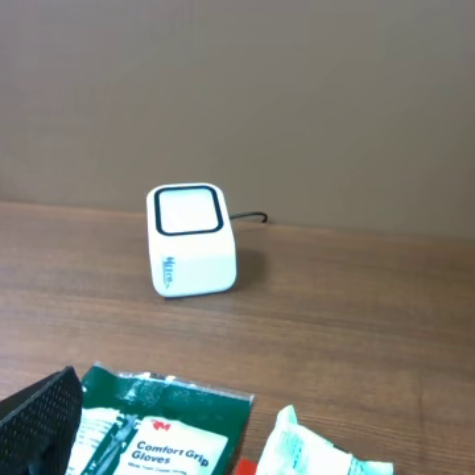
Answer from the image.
**If a curtain were drawn across the photo starting from the right edge, would the package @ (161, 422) be hidden before the centre is?**
No.

**Would the package be left of centre in a horizontally flipped copy of this image?**
No.

